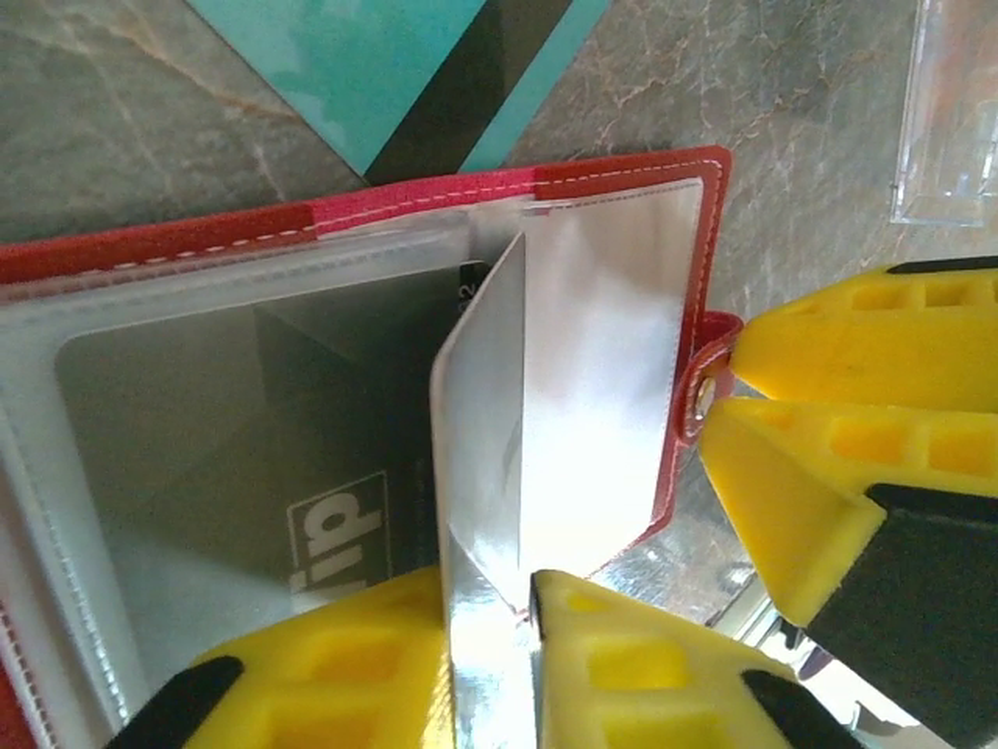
the red card holder @ (60,648) lateral position vs fingertips: left 5 cm
move to the teal credit card @ (428,86) in tool frame: left 1 cm, up 7 cm and forward 3 cm
